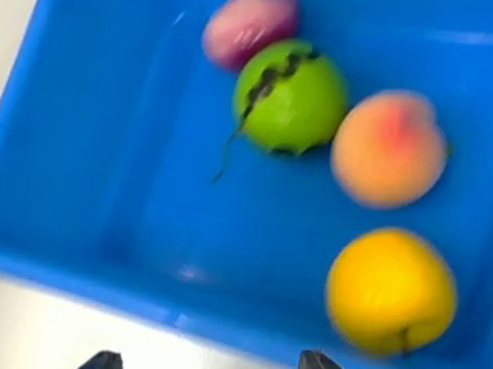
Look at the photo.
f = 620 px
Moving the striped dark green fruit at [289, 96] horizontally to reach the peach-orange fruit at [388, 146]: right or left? right
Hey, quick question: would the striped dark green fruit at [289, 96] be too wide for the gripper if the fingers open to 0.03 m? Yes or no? Yes.
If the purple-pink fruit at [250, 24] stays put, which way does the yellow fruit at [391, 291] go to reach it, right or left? left
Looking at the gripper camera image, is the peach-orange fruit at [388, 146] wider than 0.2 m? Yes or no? No.
